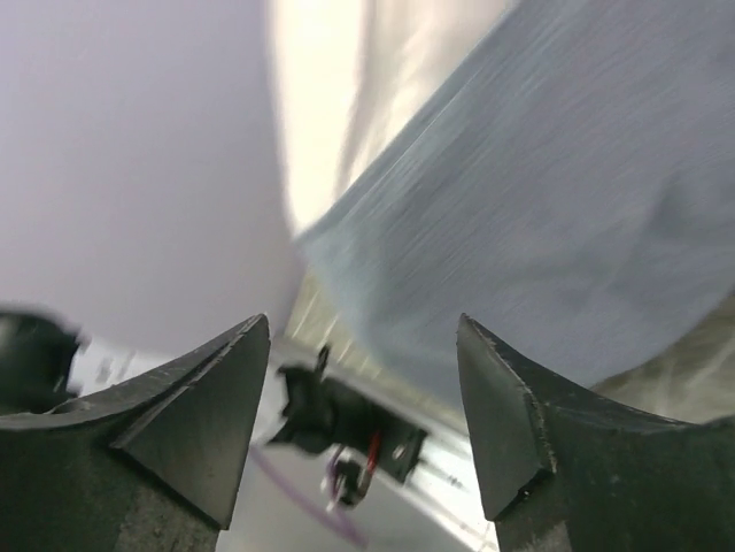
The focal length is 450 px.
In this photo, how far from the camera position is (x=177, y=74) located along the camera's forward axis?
0.661 m

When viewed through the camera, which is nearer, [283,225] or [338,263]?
[338,263]

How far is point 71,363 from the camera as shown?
0.363m

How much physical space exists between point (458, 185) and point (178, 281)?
63.4 cm

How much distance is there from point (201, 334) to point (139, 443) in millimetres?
708

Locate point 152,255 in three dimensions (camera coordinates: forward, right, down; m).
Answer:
(0.670, -0.336, -0.027)

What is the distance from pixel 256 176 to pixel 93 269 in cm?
28.1

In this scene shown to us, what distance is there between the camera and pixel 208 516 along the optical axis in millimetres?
97

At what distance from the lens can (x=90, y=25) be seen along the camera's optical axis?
592 mm

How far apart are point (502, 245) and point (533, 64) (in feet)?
0.223

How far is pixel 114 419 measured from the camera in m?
0.066

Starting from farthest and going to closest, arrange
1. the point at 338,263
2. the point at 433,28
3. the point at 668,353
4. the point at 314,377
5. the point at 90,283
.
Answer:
the point at 90,283, the point at 314,377, the point at 668,353, the point at 338,263, the point at 433,28

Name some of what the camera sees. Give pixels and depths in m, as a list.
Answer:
- pillowcase (540,196): 0.176 m

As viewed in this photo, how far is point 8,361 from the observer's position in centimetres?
32.7

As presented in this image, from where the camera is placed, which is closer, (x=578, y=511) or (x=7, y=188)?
(x=578, y=511)

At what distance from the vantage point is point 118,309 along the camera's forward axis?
65.2 centimetres

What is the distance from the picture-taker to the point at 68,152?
1.947 ft

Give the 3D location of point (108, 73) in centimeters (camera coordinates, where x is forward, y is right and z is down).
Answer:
(61.0, -36.7, -27.4)
